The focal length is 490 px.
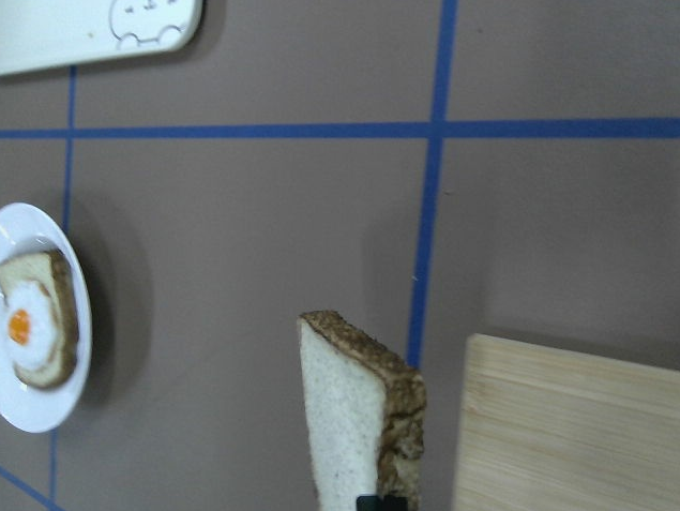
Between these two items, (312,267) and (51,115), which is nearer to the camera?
(312,267)

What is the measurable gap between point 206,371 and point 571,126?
319 millimetres

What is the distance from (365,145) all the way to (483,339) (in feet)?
0.476

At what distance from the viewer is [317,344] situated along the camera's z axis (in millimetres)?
182

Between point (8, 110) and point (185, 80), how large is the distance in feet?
0.966

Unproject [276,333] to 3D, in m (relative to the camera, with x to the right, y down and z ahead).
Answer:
(-0.047, 0.058, 0.369)

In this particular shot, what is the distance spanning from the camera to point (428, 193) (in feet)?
1.004

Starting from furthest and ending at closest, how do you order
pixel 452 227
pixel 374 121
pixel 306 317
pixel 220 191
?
pixel 220 191
pixel 374 121
pixel 452 227
pixel 306 317

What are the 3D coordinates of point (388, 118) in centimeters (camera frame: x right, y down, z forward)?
(3.1, -8.9, 32.0)

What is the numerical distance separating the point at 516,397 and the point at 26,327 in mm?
464

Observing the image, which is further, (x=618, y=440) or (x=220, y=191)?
(x=220, y=191)

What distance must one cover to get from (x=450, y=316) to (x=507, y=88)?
0.447 feet

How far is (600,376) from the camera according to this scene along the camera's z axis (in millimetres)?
244

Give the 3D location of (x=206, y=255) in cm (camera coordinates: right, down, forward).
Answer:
(-11.0, 0.0, 40.6)

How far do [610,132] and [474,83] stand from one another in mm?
80

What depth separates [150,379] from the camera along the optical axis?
1.455 feet

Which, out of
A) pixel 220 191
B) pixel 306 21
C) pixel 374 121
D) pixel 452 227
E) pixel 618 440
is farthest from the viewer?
pixel 220 191

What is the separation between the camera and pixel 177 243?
0.424 meters

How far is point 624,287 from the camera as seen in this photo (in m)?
0.252

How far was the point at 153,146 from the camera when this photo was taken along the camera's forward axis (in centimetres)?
43.9

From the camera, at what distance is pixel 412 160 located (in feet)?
1.021

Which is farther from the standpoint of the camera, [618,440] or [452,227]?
[452,227]

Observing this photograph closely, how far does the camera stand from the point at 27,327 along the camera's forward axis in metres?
0.489
